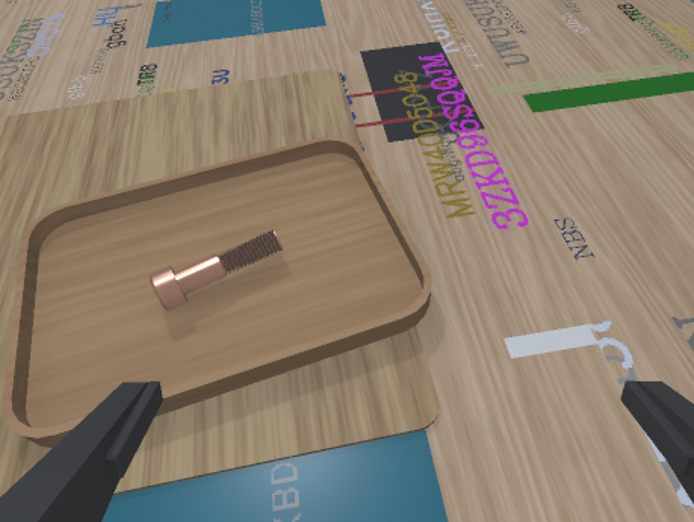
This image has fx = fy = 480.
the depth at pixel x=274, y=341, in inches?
8.3 inches
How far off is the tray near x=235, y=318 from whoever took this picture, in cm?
22.0 centimeters
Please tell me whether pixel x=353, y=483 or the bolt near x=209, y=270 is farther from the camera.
The bolt near x=209, y=270
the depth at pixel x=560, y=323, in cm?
21.4 centimeters
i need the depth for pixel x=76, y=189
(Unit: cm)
28.4 centimeters
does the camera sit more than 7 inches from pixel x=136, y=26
Yes
